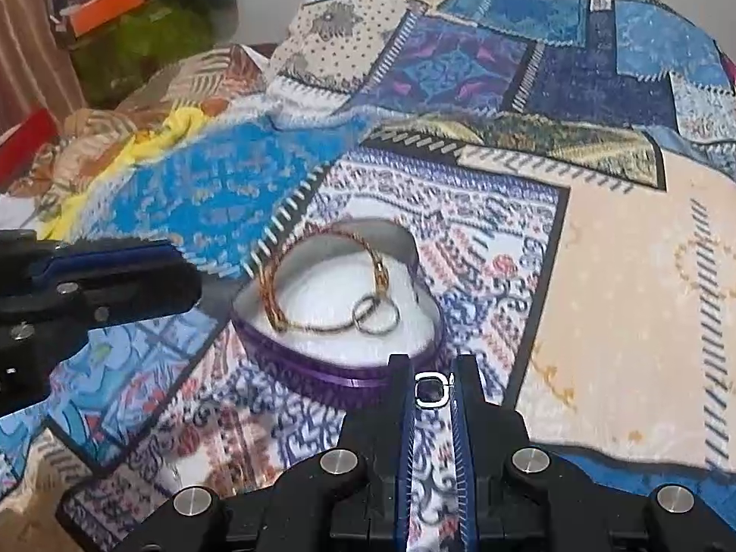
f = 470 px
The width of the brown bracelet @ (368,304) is 6 cm.
